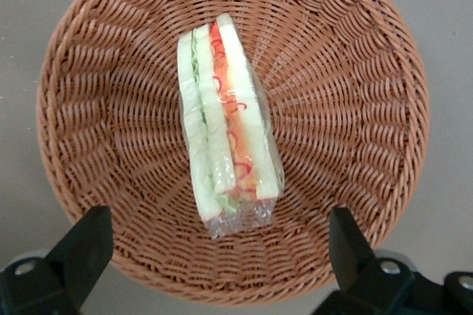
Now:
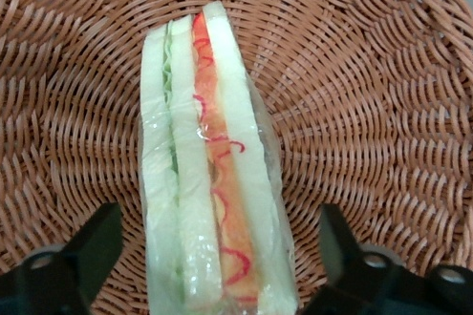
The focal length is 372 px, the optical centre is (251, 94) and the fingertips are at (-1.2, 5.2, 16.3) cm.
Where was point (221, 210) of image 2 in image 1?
[234, 142]
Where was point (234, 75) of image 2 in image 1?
[239, 63]
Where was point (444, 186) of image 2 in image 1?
[393, 134]
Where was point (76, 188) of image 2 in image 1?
[134, 150]
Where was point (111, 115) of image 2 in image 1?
[156, 97]
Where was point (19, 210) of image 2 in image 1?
[97, 165]
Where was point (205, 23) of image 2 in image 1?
[218, 29]
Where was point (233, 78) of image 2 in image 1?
[239, 64]
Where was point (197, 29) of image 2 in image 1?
[213, 33]
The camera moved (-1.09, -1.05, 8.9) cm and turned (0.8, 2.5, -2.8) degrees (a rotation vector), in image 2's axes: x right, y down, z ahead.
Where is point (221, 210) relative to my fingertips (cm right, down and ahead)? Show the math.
Match in image 1: (234, 142)
Lens distortion: small
With the camera's turn undone = (234, 142) rotated by (-0.8, -2.5, 2.8) degrees = (215, 146)
Shift in y = 146 - 210 = -64 px
Pixels from centre = 146 - 94 = 52 px
Depth = (focal length * move down - pixels from centre * move ahead) / shift = (372 * (-1.05) - 52 * 8.9) / (-64) = (-390.6 - 462.8) / (-64) = -853.4 / (-64) = 13.3 cm
Right of the camera = (x - centre x) * depth / focal length = (221 - 251) * 13.3 / 372 = -1.1 cm
Down from the camera = (y - centre y) * depth / focal length = (210 - 94) * 13.3 / 372 = 4.1 cm
From the fingertips = (right, down, depth) - fingertips = (-1.1, 4.1, 13.3) - (-1.2, 5.2, 16.3) = (0.1, -1.1, -3.0) cm
Would the fingertips close on that exact spot? maybe
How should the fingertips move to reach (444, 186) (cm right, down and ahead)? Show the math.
Match in image 1: (393, 134)
Lens distortion: small
With the camera's turn undone = (393, 134) rotated by (-0.8, -2.5, 2.8) degrees = (373, 145)
Shift in x = 373 - 444 = -71 px
Pixels from centre = 373 - 251 = 122 px
Depth = (focal length * move right - pixels from centre * move ahead) / shift = (372 * (-1.09) - 122 * 8.9) / (-71) = (-405.48 - 1085.8) / (-71) = -1491.28 / (-71) = 21.0 cm
Right of the camera ~ 11.0 cm
Down from the camera ~ 5.3 cm
From the fingertips = (right, down, depth) - fingertips = (11.0, 5.3, 21.0) - (-1.2, 5.2, 16.3) = (12.2, 0.1, 4.7) cm
Would the fingertips close on that exact spot? no
